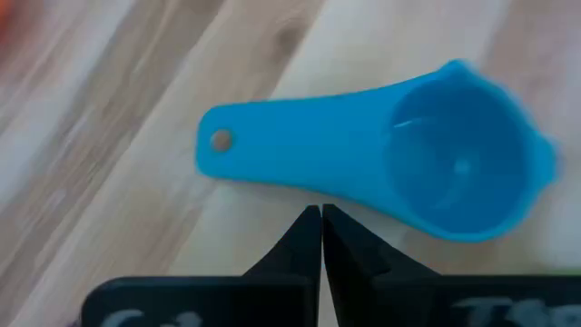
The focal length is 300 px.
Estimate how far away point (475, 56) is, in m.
0.156
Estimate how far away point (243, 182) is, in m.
0.136
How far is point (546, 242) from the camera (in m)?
0.145
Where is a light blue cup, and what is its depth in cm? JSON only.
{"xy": [424, 146], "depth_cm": 13.8}
